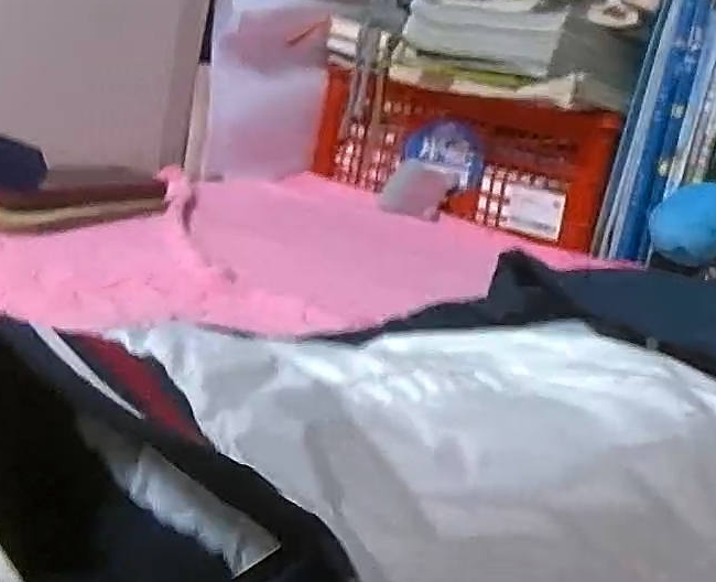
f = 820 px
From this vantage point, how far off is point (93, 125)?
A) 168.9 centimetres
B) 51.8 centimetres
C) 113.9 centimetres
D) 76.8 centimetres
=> D
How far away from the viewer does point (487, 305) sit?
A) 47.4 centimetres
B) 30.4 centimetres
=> A
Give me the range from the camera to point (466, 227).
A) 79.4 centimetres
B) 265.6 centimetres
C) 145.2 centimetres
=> A
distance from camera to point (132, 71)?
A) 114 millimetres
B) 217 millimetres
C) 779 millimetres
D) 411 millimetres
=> C
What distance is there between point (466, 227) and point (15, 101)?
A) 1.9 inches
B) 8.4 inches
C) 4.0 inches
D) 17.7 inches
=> D
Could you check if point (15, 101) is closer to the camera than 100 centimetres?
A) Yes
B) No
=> A
